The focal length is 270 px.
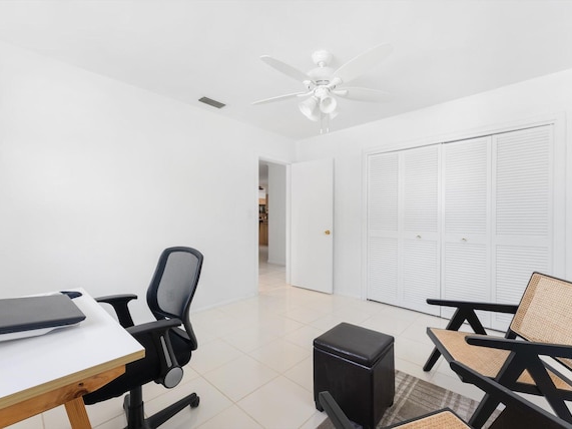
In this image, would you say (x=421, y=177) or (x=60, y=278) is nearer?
(x=60, y=278)

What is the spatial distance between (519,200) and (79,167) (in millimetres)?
4237

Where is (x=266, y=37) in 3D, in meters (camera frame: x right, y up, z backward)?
(-0.14, 1.33, -2.05)

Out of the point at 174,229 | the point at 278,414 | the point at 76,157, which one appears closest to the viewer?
the point at 278,414

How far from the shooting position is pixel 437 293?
326 cm

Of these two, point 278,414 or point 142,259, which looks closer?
point 278,414

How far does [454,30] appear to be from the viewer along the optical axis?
1.97 meters

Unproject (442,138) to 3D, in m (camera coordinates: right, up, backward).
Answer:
(1.84, 0.89, -3.21)

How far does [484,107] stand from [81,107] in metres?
4.03

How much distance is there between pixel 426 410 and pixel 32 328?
82.4 inches

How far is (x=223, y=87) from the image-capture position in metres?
2.85

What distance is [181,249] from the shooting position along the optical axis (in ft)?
6.03

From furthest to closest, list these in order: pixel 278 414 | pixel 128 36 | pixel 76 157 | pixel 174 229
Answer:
pixel 174 229, pixel 76 157, pixel 128 36, pixel 278 414

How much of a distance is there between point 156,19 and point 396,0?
1.59 metres

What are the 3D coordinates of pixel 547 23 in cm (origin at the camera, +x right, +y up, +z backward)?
(182, 133, -191)

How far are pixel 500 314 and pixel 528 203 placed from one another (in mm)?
1153

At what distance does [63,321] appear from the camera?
1.04m

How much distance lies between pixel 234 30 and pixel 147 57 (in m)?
0.89

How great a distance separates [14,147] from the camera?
2.17 meters

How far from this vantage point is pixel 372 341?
166 cm

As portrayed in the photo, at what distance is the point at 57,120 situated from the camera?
237 centimetres

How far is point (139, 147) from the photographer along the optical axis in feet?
9.39
